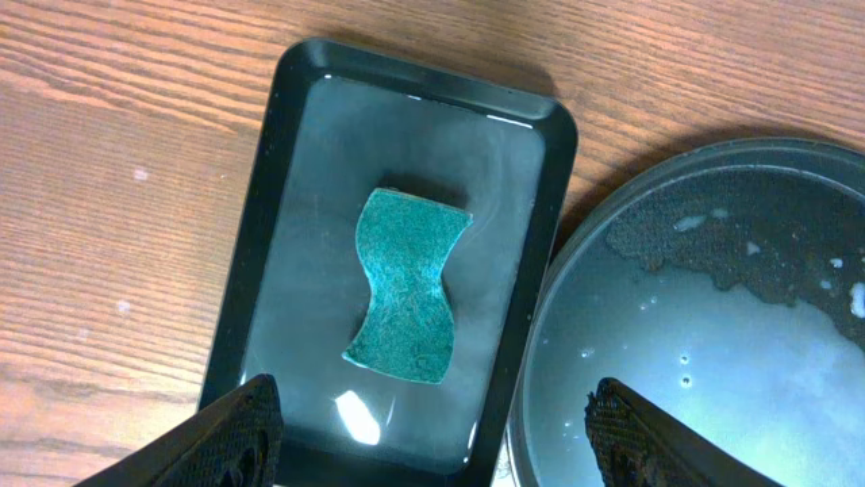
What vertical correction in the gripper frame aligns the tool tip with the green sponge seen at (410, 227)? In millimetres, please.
39 millimetres down
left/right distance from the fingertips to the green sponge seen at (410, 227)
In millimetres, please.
15 millimetres left
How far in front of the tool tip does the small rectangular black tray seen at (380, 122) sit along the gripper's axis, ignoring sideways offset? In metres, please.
0.236 metres
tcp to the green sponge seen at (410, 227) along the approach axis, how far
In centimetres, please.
17.9 centimetres
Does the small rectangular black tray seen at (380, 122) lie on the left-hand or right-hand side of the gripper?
left
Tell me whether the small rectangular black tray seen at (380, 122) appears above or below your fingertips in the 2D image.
above
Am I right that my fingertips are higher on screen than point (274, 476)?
yes
